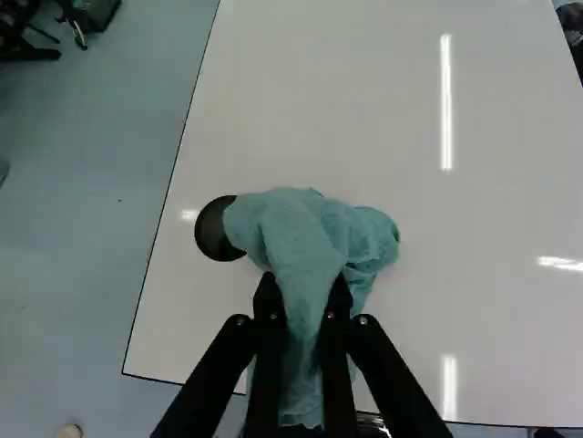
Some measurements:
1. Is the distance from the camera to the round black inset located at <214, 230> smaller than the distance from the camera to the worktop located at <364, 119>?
Yes
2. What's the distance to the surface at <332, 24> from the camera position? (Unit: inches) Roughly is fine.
14 inches
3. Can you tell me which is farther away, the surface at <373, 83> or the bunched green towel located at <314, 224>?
The surface at <373, 83>
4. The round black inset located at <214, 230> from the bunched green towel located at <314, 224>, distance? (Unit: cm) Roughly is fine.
17 centimeters
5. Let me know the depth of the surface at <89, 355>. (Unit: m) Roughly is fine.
0.99 meters
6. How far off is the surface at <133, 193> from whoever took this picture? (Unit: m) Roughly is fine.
1.18 meters
